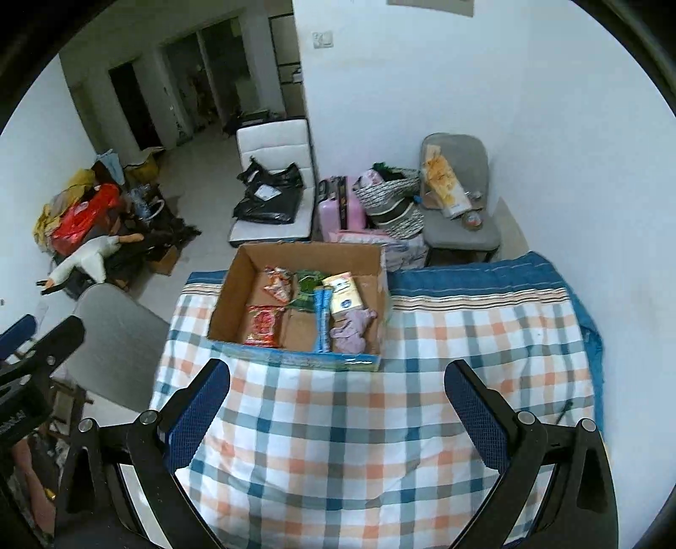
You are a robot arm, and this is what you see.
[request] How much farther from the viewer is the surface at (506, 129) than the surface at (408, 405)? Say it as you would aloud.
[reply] forty-five centimetres
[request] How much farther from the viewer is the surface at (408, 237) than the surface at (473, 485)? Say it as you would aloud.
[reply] eighty-eight centimetres
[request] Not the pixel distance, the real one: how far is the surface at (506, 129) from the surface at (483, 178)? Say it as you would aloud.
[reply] thirty-two centimetres
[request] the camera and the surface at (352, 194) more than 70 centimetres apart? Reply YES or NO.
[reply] YES
